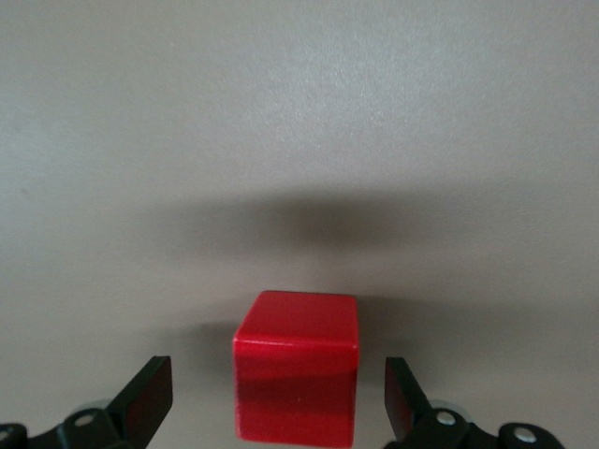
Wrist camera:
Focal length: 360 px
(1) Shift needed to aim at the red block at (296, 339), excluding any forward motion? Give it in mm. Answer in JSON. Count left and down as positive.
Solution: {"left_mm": -8, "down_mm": -22}
